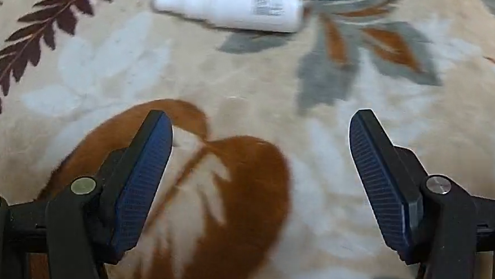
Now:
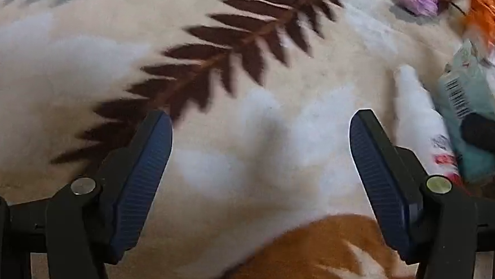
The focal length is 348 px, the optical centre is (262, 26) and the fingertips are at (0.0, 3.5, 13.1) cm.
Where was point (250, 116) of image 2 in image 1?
[66, 56]
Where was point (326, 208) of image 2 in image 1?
[133, 101]
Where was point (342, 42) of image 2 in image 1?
out of view
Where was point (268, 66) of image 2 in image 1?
[77, 20]
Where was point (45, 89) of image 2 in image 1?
out of view
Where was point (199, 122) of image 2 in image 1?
[33, 72]
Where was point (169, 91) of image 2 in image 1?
[12, 61]
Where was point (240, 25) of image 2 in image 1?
[56, 2]
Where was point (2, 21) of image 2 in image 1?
out of view
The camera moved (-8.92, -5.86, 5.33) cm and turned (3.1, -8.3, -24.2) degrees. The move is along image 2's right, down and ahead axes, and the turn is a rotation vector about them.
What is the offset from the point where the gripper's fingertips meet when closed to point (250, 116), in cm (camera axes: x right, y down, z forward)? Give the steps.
Same point in image 1: (66, 56)
Lens distortion: too large to triangulate
Estimated depth ≈ 15.9 cm
Right of the camera = (x - centre x) · depth / focal length = (250 - 262) · 15.9 / 348 = -0.5 cm
Down from the camera = (y - centre y) · depth / focal length = (116 - 26) · 15.9 / 348 = 4.1 cm
Offset = (right, down, depth) - fingertips = (-0.5, 4.1, 15.9) - (0.0, 3.5, 13.1) = (-0.5, 0.6, 2.8) cm
Would the fingertips close on that exact spot? no
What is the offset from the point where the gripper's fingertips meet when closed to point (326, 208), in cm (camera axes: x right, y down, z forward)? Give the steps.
Same point in image 1: (133, 101)
Lens distortion: too large to triangulate
Estimated depth ≈ 14.0 cm
Right of the camera ≈ 2.9 cm
Down from the camera ≈ 8.2 cm
Offset = (right, down, depth) - fingertips = (2.9, 8.2, 14.0) - (0.0, 3.5, 13.1) = (2.9, 4.7, 0.9) cm
Would the fingertips close on that exact spot? no
